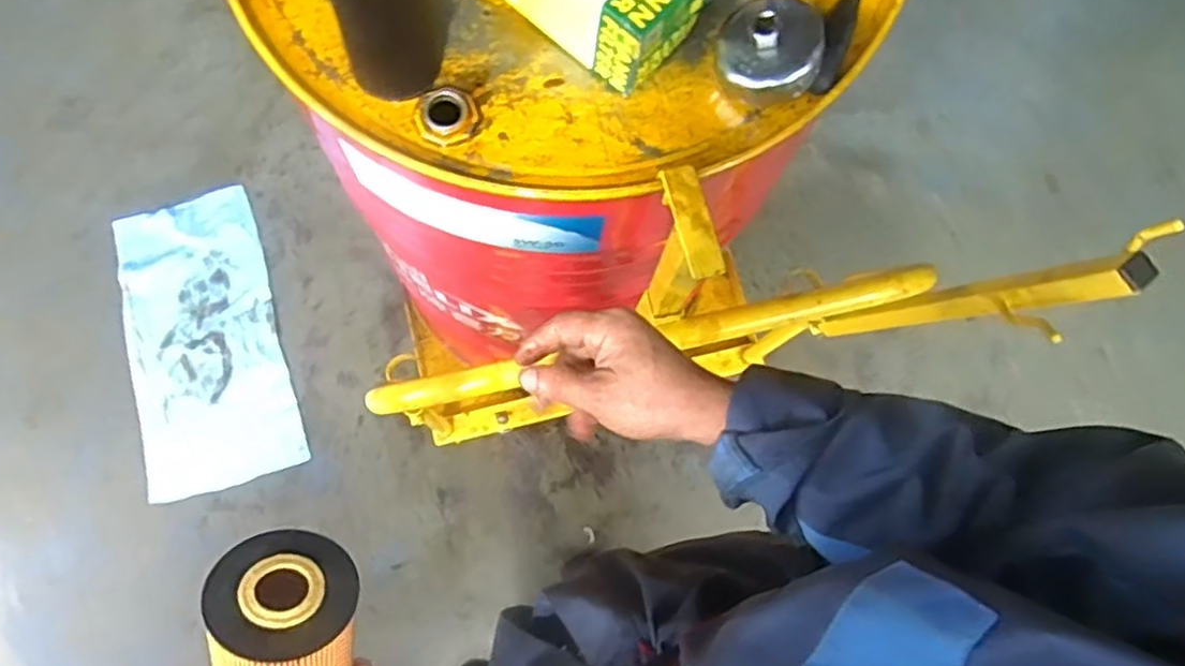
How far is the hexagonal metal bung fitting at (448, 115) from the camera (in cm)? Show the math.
Edge pixels: (418, 115), (478, 115)
Real size ~ 4.6 cm
Apparent size = 478 - 418 = 60 px
Focal length ~ 740 px
Distance from the camera = focal length * real size / apparent size = 740 * 4.6 / 60 = 56.7 cm
